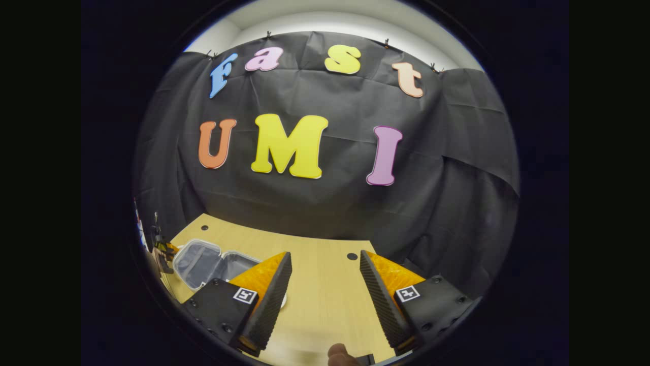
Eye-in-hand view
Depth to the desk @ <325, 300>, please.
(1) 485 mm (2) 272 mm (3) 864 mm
1
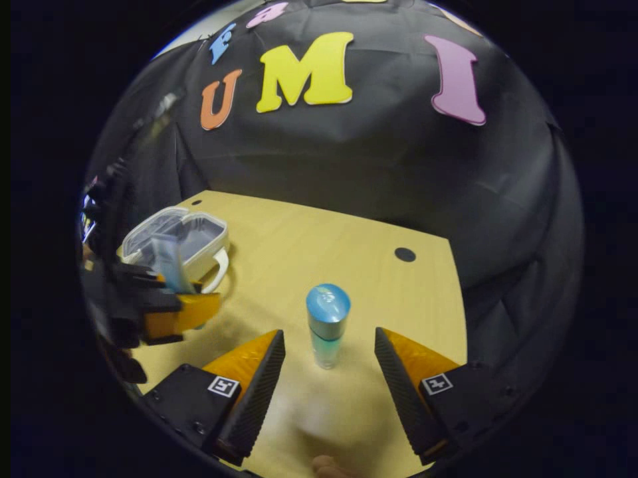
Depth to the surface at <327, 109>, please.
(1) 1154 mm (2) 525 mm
2
